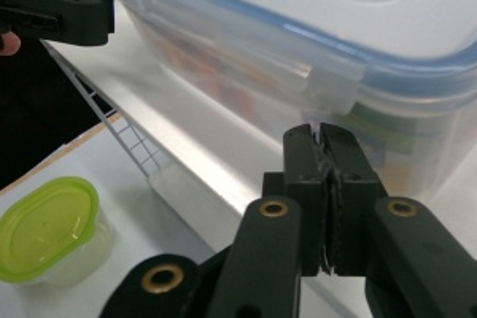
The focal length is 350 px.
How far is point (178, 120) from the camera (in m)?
0.172
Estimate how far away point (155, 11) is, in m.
0.130
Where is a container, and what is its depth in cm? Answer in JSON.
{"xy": [51, 240], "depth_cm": 31.4}
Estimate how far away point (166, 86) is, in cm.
19.4
